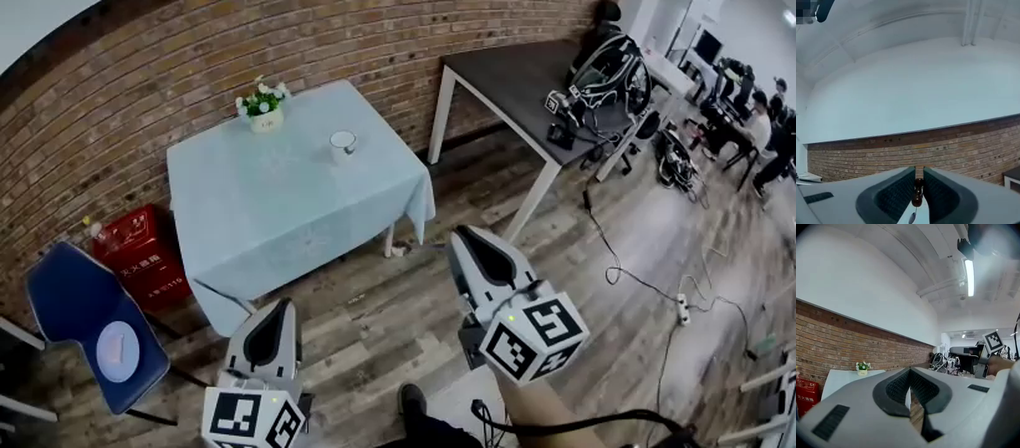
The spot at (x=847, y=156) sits 1.2m from the camera.
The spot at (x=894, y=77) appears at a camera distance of 1.3m.
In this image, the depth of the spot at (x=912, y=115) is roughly 1.0m.
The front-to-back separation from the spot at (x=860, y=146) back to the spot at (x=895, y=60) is 0.2m.
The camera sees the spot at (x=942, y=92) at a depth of 1.1m.
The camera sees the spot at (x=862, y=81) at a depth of 1.5m.
